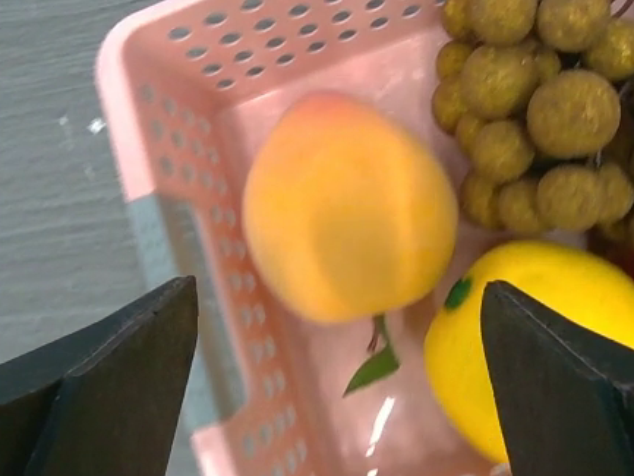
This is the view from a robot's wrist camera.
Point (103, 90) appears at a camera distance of 20.2 centimeters.
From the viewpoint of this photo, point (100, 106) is 30.0 centimeters away.
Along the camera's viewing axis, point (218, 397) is 18.9 centimeters out.
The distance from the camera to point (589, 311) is 17.7 centimeters.
